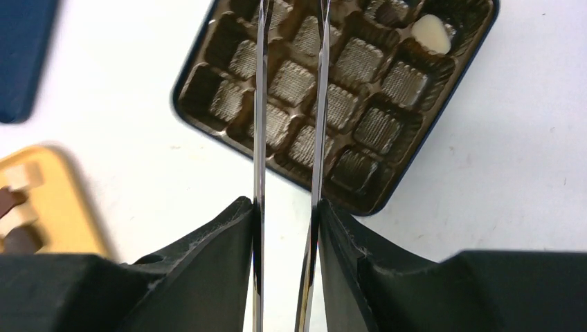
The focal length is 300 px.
(1) After flipping this image so top swaps with bottom, is the dark blue gridded box seen at (x=394, y=81) on the right or left? Answer in JSON.
Solution: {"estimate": "right"}
(2) Where would the yellow tray seen at (x=68, y=228) land, bottom or top, once the image is given a quarter-turn counterclockwise? Answer in JSON.
Solution: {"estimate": "bottom"}
(3) Compared with the spot now at the image centre, does the dark blue gridded box seen at (x=394, y=81) slip out of the picture earlier or later when the camera turns left? Answer in JSON.
Solution: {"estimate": "earlier"}
